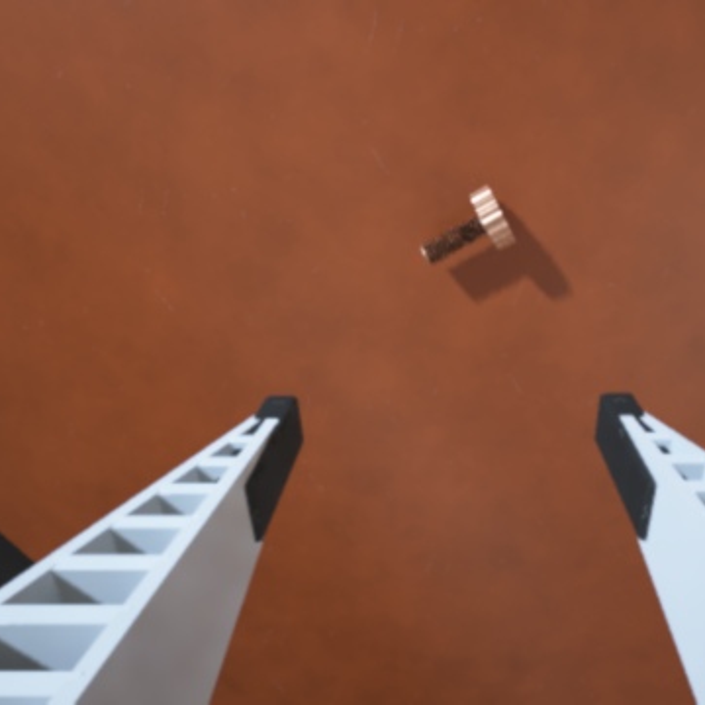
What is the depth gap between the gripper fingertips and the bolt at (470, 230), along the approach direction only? 218 millimetres
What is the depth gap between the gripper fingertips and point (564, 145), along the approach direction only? 243 millimetres
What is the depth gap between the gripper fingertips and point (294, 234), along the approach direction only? 244 millimetres
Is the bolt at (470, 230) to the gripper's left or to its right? right
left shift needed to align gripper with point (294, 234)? yes
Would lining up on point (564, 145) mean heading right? yes
